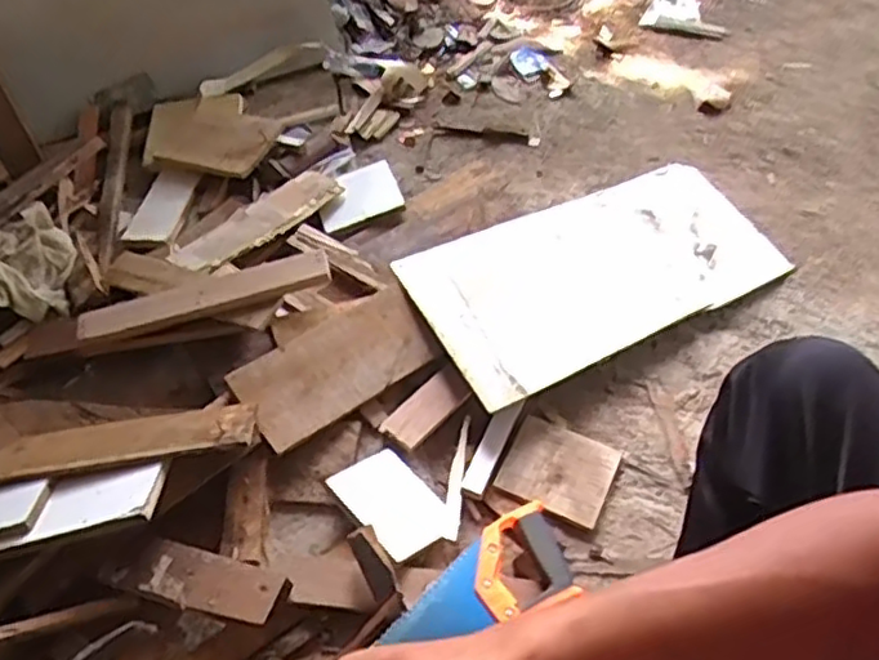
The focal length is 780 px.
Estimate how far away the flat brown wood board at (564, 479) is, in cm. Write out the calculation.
Edges: (509, 448), (609, 492)
Physical size: about 13.7 cm
Apparent size = sqrt((609 - 509)^2 + (492 - 448)^2) = 109 px
Depth = focal length * physical size / apparent size = 780 * 13.7 / 109 = 98.0 cm
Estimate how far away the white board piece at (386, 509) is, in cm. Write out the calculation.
Edges: (354, 463), (432, 543)
Physical size: about 13.2 cm
Apparent size = sqrt((432 - 354)^2 + (543 - 463)^2) = 112 px
Depth = focal length * physical size / apparent size = 780 * 13.2 / 112 = 91.9 cm
